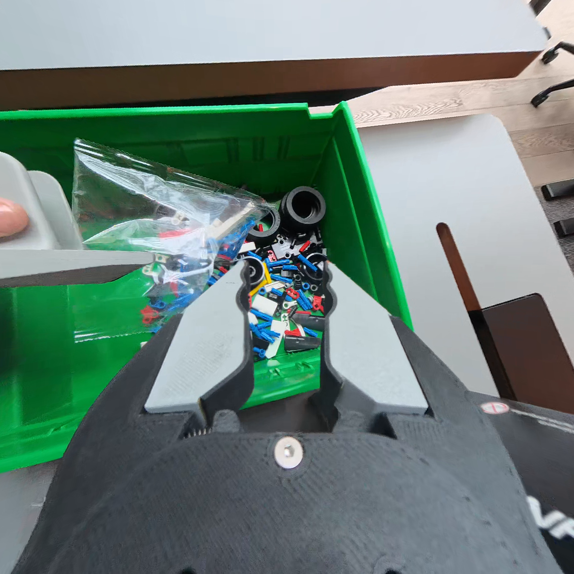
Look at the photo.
[request] Depth comparison between the point at (135, 194) and the point at (345, 271): which is farther?
[reply] Of the point at (135, 194) and the point at (345, 271), the more remote from the camera is the point at (345, 271).
[request] Please tell me the depth of the point at (559, 200) as seen from the camera.
[reply] In camera coordinates, the point at (559, 200) has a depth of 127.4 cm.
[request] So how far away from us is the point at (504, 97) in this picture?
[reply] The estimated depth of the point at (504, 97) from the camera is 136.8 cm.
[request] What's the distance to the point at (266, 349) from the camera position?
[reply] The range from the camera to the point at (266, 349) is 23.8 cm.
[request] Please report the distance between the lens and the point at (381, 175).
[reply] The camera is separated from the point at (381, 175) by 31.3 cm.
[request] Along the viewing direction, how far away is the point at (492, 3)?
[reply] The picture puts the point at (492, 3) at a depth of 29.7 cm.
[request] For the log: distance between the point at (559, 200) and the point at (135, 194)?
[reply] Between the point at (559, 200) and the point at (135, 194), the distance is 194.9 cm.
